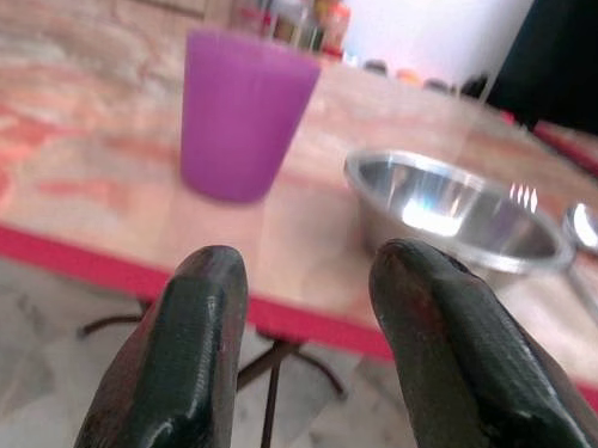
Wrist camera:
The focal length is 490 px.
Q1. What's the spatial distance between the point at (49, 202) and the point at (293, 207)? Report lengths in centimeters. Digits only.
A1. 12.3

Q2. Between the point at (587, 177) and the point at (135, 0), how far is it? Report lengths in centimeters. Digits only.
A2. 99.5

Q3. Along the viewing direction, how far away is the point at (238, 192)? Report lengths in centimeters. Digits only.
A3. 25.7

